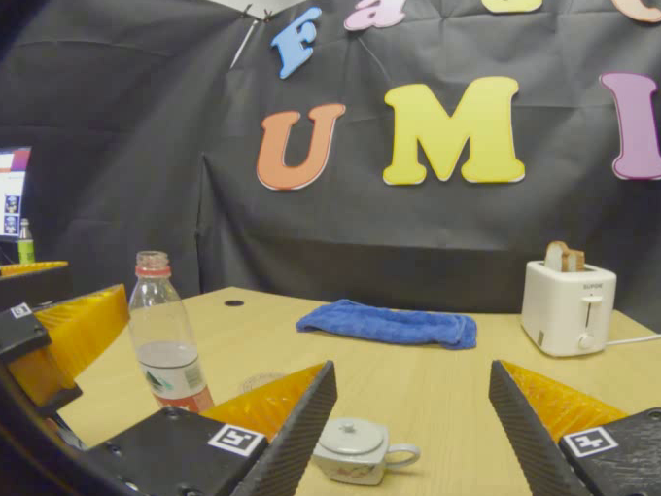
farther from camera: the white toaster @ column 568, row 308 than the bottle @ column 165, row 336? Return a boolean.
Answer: True
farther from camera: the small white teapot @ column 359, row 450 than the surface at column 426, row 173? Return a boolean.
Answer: False
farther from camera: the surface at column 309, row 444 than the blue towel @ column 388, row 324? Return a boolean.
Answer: False
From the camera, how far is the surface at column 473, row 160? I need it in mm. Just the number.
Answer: 638
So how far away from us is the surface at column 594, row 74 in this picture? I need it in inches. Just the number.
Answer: 16
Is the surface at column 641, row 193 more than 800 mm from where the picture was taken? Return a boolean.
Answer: False
